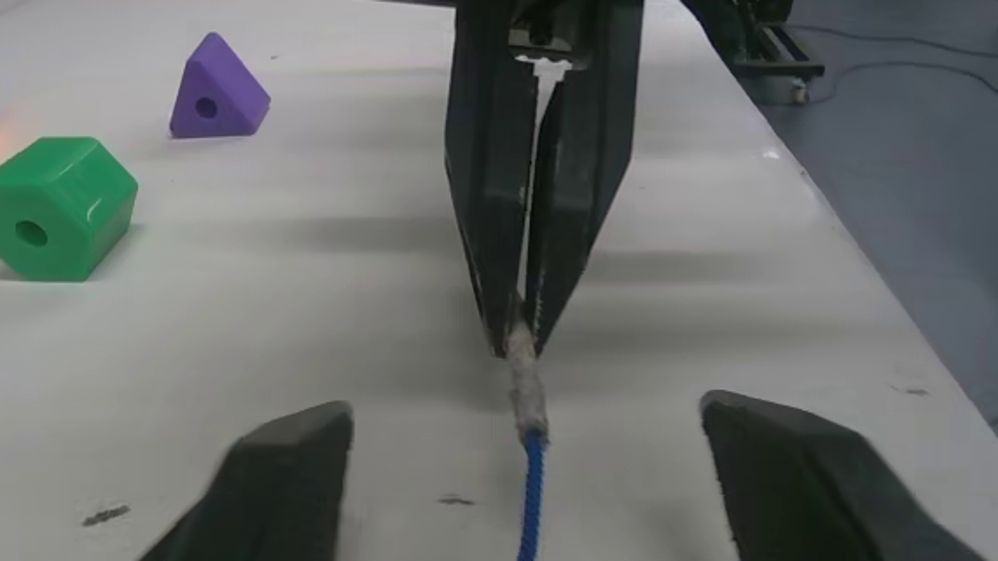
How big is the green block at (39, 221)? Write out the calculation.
Actual size ≈ 4.0 cm
Edge pixels: (2, 260), (109, 152)
Apparent size = √((109 - 2)² + (260 - 152)²) = 152 px
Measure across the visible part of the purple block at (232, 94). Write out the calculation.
Actual size ≈ 3.3 cm
Edge pixels: (183, 81), (268, 105)
Apparent size = √((268 - 183)² + (105 - 81)²) = 88 px
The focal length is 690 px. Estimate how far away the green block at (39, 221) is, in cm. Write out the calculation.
Distance = focal length · actual size / apparent size = 690 · 4.0 / 152 = 18.2 cm
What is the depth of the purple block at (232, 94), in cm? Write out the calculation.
Distance = focal length · actual size / apparent size = 690 · 3.3 / 88 = 25.9 cm
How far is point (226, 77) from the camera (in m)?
0.24
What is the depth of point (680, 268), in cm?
17.9
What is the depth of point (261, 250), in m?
0.19
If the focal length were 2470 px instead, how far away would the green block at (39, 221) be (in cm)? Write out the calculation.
Distance = focal length · actual size / apparent size = 2470 · 4.0 / 152 = 65.0 cm
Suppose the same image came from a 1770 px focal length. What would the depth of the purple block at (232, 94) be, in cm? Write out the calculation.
Distance = focal length · actual size / apparent size = 1770 · 3.3 / 88 = 66.4 cm
